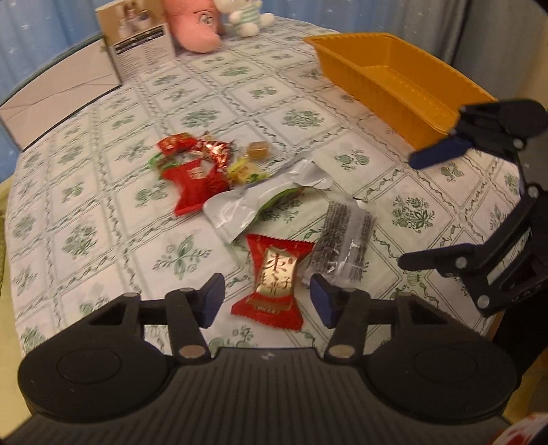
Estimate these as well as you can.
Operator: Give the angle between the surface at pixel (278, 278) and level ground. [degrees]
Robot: 9°.
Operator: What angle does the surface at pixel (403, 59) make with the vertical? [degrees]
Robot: 13°.
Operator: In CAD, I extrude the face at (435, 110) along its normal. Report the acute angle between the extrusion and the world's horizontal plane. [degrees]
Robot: 89°.
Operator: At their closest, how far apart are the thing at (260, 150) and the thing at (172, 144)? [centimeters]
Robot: 6.4 cm.
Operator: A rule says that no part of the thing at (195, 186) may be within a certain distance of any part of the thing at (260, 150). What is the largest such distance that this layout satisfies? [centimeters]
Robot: 4.5 cm.
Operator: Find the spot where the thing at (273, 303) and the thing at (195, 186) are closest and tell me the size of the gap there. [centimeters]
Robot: 5.7 cm.
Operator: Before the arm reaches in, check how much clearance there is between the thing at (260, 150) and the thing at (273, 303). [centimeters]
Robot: 10.2 cm.
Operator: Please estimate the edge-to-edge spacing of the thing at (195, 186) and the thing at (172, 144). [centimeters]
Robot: 3.5 cm.
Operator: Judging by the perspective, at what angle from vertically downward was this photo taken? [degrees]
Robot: 31°.
